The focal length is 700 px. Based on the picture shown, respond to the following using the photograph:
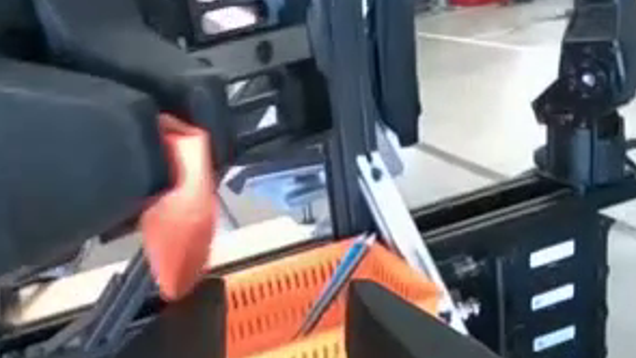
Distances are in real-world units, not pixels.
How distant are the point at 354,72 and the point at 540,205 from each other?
22.4cm

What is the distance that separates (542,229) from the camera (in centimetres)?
62.8

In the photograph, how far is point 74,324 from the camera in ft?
1.67

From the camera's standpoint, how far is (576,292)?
65.1 centimetres

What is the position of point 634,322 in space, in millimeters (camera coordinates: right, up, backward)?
(785, -360, -1840)

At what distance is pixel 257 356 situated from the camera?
16.04 inches

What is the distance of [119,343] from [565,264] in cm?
39.1

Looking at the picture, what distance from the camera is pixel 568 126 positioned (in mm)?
651

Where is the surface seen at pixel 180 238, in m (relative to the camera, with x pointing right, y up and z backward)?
(-0.021, -0.009, -0.104)

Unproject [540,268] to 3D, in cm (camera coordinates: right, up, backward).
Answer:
(19.0, -7.8, -63.1)

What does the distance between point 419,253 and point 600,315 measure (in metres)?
0.25

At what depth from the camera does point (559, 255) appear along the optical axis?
0.64 m

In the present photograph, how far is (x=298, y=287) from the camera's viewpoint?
0.51m

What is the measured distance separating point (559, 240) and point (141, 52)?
0.57m

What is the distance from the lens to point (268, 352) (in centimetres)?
40.9

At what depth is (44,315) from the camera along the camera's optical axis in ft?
1.75

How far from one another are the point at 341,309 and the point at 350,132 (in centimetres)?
13.6

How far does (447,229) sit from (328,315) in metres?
0.17
